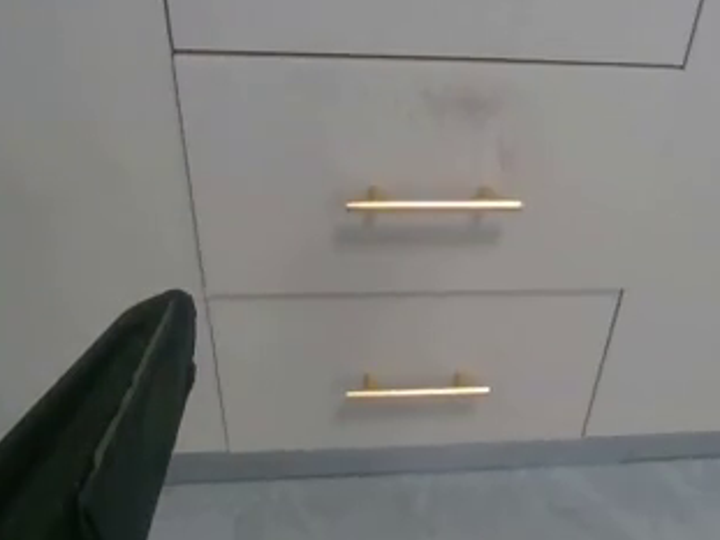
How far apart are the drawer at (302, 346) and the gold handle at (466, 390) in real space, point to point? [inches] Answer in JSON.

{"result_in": 6.6}

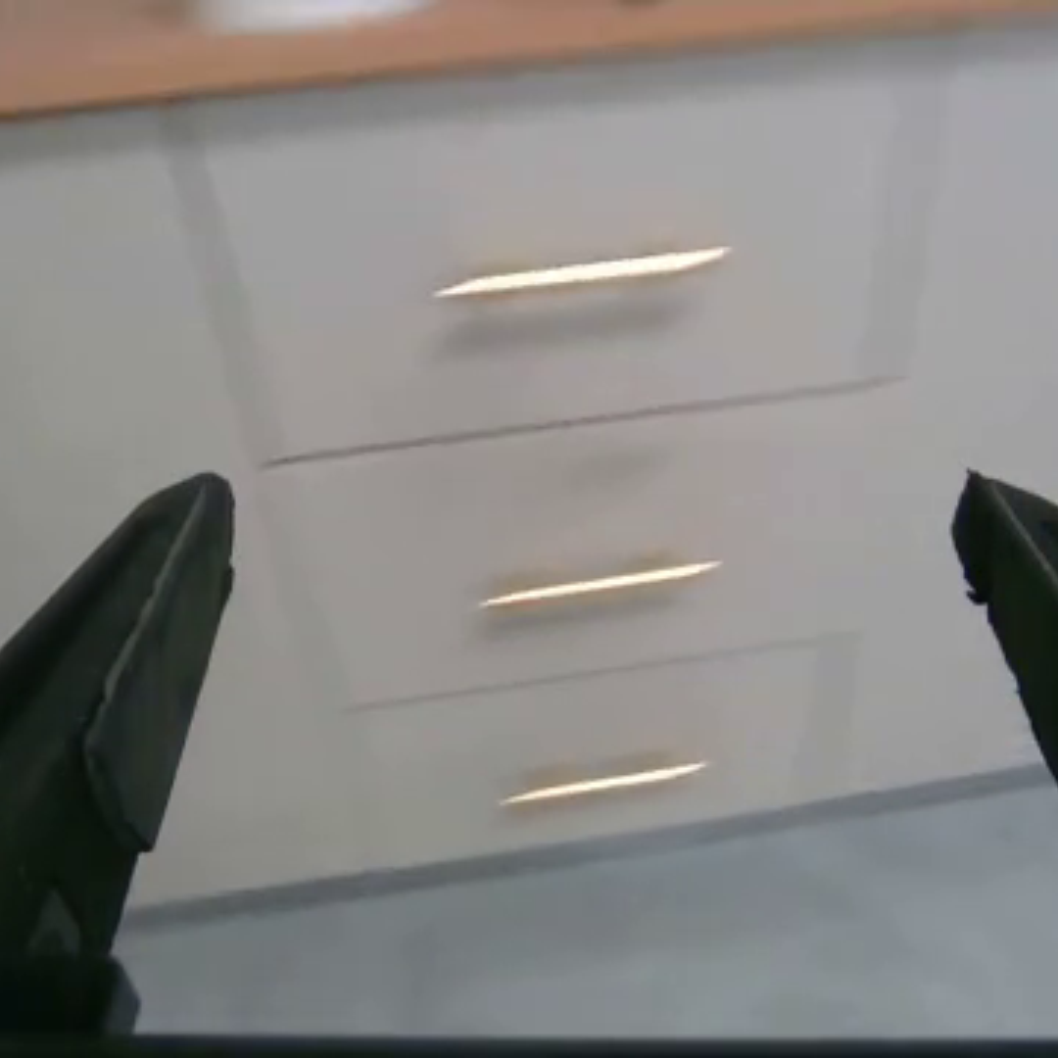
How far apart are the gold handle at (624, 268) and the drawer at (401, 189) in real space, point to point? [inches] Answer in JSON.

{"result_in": 5.0}

